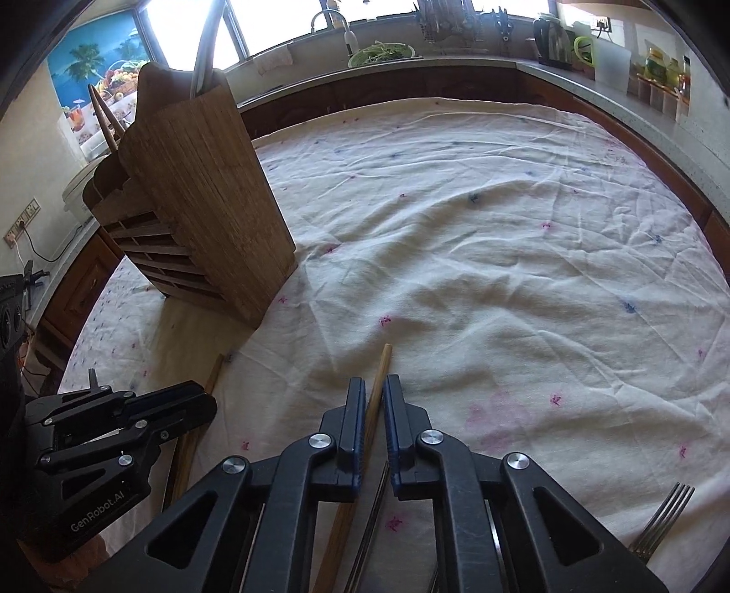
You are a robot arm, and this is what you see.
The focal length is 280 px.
The surface at x=487, y=284 is at a depth of 147 mm.
From where the picture was taken, the surface at x=447, y=169 is about 228 mm away.
The distance between the lens and the surface at x=183, y=332 is 181 mm.
The table located at x=502, y=228 is at a depth of 170 mm.
